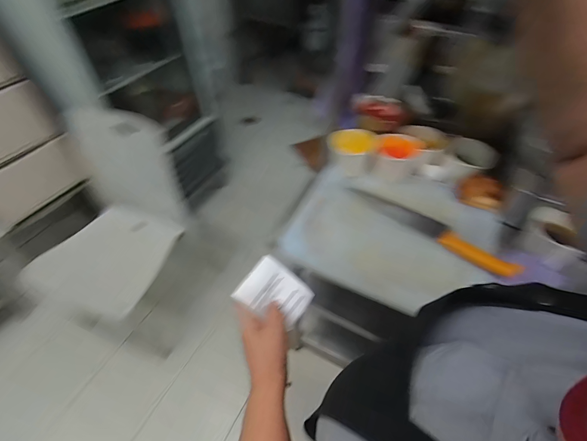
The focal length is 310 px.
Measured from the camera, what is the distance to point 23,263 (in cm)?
124.7

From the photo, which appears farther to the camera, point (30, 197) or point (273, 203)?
point (273, 203)

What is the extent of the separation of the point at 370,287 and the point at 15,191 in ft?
4.098

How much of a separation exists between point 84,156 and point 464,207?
1.183 meters

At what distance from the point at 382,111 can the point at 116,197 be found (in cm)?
99.9

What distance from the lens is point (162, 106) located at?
148.8 cm

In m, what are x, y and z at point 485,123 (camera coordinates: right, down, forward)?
(0.500, -0.253, 0.807)

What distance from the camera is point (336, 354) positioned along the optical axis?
1162mm

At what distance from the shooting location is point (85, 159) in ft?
3.545

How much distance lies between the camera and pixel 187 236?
1541mm

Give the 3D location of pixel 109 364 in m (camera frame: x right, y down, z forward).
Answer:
(-0.738, 0.575, 1.240)

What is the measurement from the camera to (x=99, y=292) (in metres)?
1.218

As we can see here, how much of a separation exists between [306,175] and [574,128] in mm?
1522

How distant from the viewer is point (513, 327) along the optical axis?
26.5cm

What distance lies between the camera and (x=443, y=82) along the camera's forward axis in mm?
824

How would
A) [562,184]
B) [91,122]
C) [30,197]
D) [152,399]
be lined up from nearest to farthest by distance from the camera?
[562,184] → [91,122] → [30,197] → [152,399]

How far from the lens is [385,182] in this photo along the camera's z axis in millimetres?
723

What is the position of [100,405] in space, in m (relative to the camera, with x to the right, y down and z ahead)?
(-0.749, 0.717, 1.205)

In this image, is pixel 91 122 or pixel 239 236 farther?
pixel 239 236

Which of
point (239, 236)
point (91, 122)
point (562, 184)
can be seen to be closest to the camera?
point (562, 184)

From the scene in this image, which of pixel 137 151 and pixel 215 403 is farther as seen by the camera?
pixel 215 403

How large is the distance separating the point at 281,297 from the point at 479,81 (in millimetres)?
703

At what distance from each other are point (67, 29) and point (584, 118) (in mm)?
1207
